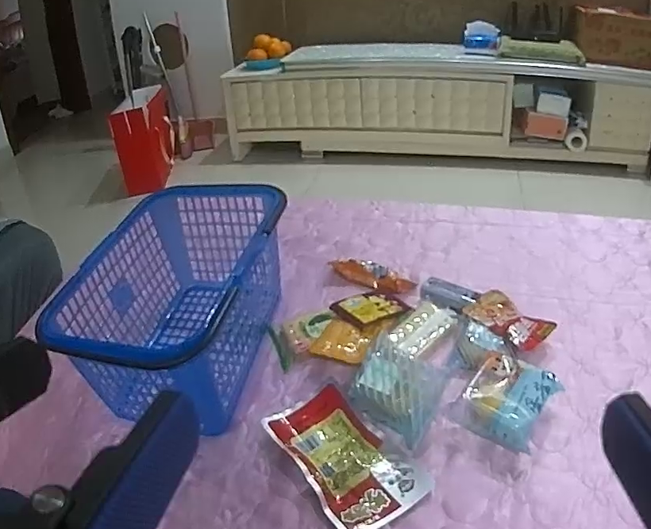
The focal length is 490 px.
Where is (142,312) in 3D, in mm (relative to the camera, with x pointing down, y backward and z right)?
(52, -507, -203)

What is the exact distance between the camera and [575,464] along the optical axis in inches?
12.85

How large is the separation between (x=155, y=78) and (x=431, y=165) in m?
1.392

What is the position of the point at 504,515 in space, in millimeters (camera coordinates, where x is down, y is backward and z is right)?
(185, -303, 124)

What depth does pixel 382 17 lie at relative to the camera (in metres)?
1.867

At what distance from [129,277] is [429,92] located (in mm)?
1472

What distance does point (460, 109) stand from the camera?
1.684 m

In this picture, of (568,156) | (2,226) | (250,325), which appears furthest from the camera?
(568,156)

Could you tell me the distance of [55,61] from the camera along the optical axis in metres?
3.158

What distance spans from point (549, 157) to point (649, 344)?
1.461 m

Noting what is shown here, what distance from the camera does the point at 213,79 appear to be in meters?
2.204

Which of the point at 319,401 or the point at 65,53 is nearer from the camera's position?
the point at 319,401

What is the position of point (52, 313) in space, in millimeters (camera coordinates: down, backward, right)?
(43, -375, -240)

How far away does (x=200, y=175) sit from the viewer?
1981 mm

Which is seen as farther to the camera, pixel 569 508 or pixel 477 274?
pixel 477 274

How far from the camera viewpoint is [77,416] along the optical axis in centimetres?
44.3

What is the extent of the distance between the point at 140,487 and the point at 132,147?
189.5 centimetres

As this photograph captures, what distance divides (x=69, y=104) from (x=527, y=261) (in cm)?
383.5

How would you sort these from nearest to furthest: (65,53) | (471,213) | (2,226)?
(471,213), (2,226), (65,53)

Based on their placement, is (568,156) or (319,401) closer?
(319,401)

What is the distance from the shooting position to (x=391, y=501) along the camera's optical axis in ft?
1.060

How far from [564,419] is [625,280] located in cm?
24.3

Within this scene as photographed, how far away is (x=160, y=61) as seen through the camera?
210.7 cm
